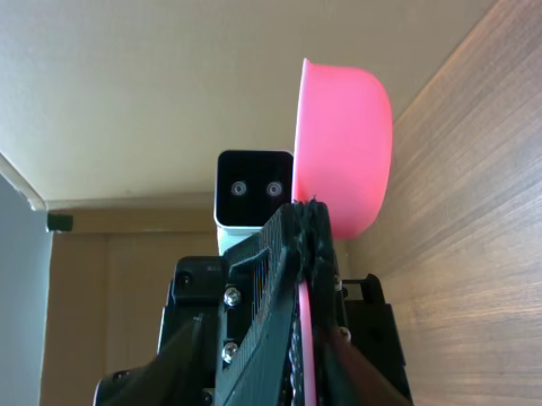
**Find the distance between the surface at x=412, y=24 and the camera. Measure in m.**
0.494 meters

**Could you estimate how far the surface at x=538, y=134 is from the camera, in m?**
0.423 meters

**How far into the scene is the surface at x=160, y=62, counting from the camera, in m?**
0.499 meters

**Estimate the distance between the camera and the surface at x=45, y=327. Measure in m.**
0.824 meters

**Based on this photo, what's the distance between the surface at x=357, y=298 and the surface at x=382, y=369, in m?**
0.034 meters

**The surface at x=382, y=369 closer than the surface at x=357, y=298?**
yes

